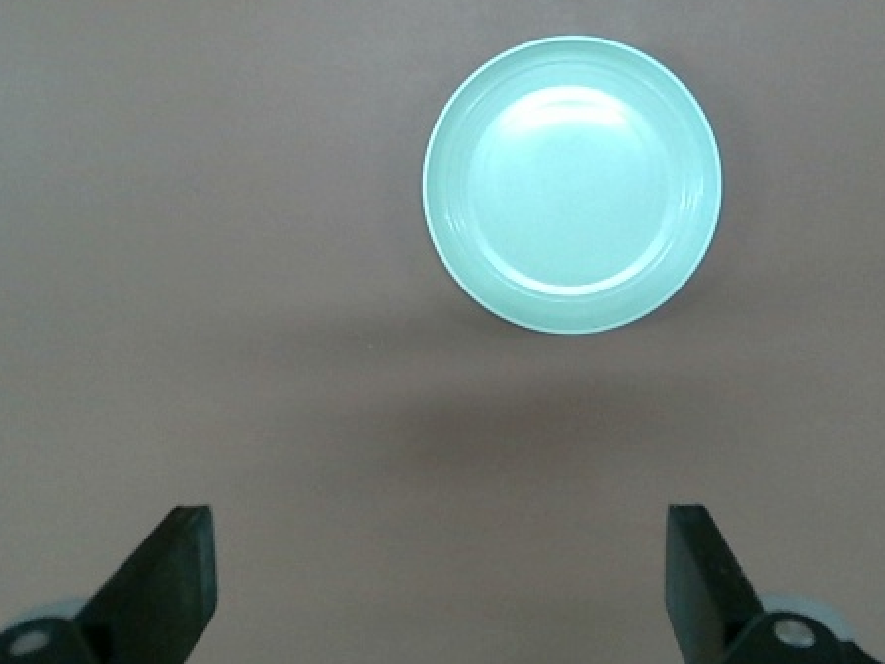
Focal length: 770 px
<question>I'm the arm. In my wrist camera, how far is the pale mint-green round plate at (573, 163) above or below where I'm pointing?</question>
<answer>7.7 cm up</answer>
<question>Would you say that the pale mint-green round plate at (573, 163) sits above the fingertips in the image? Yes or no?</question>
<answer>yes</answer>
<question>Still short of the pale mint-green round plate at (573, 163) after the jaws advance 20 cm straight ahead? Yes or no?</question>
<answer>yes</answer>
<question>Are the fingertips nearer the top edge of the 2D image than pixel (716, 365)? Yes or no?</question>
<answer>no</answer>
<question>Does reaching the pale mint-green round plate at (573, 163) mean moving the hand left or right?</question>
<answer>right</answer>
